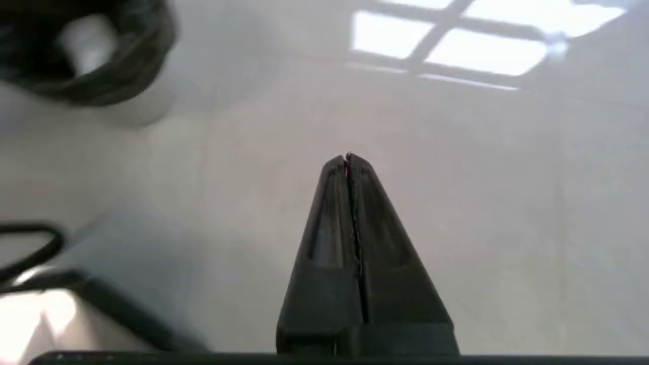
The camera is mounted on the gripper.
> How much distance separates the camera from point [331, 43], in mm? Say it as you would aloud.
Seven hundred twenty-four millimetres
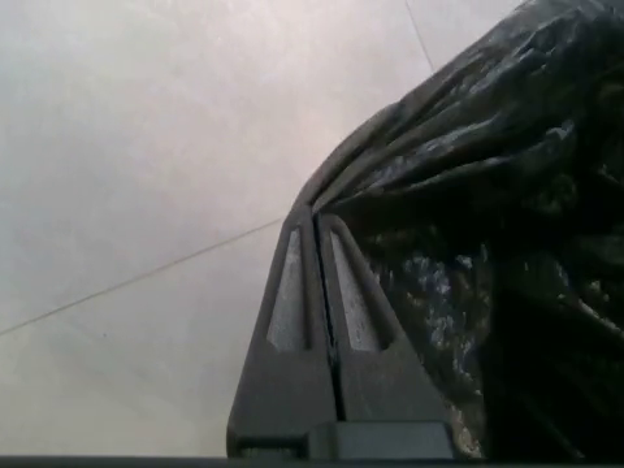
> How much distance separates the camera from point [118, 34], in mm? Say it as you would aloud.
Three hundred ninety-five millimetres
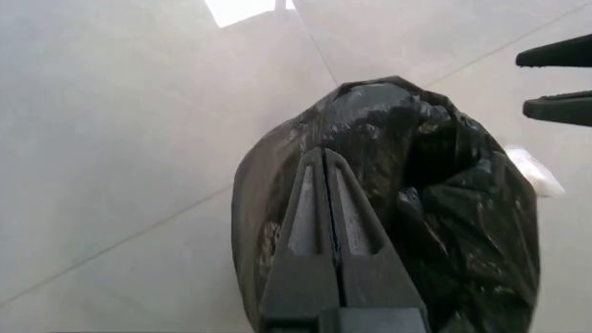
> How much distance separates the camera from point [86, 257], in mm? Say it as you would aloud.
Three hundred ninety-two millimetres
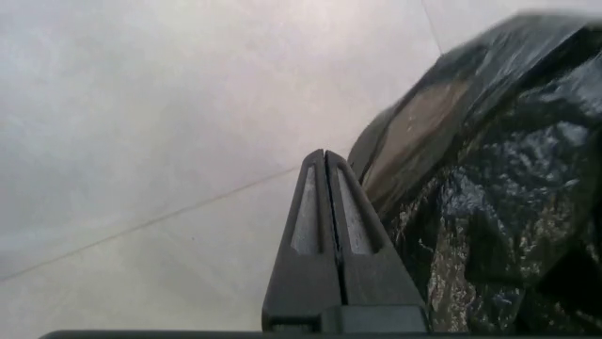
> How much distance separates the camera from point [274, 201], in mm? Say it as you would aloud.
Four hundred five millimetres
